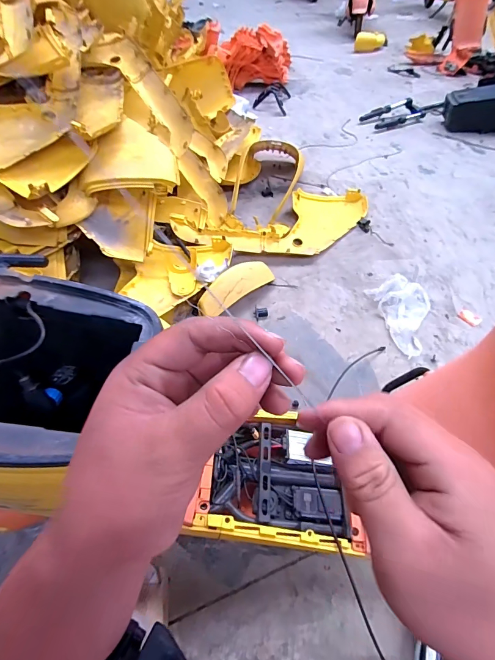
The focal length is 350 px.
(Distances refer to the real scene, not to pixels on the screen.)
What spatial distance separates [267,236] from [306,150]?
792mm

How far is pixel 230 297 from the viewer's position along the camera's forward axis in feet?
3.76

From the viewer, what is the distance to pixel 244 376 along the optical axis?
0.517ft

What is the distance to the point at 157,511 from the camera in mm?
145

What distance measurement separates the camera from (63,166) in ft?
3.60

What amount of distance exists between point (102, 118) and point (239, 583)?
54.98 inches

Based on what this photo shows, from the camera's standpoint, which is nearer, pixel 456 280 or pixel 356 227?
pixel 456 280

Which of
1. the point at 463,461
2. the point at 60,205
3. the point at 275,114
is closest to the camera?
the point at 463,461

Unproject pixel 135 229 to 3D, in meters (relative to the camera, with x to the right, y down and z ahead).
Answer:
(-0.386, -0.348, 1.219)

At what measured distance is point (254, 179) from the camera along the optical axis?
165.5 centimetres

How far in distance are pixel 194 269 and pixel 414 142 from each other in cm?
151.9

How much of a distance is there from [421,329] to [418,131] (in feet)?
4.61

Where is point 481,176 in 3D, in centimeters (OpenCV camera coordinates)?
(108.6, -70.9, 163.3)

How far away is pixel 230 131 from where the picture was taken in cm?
182.3

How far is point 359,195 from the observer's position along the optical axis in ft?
5.04

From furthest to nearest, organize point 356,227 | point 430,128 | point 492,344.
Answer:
point 430,128, point 356,227, point 492,344

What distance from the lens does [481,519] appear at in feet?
0.48

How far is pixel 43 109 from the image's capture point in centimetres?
111.8

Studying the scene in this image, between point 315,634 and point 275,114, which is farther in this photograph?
point 275,114

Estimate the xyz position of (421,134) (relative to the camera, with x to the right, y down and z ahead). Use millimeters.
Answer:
(955, -1072, 1928)

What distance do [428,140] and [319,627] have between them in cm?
216.7

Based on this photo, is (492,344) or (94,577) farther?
(492,344)

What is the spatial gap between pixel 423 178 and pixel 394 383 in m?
1.35
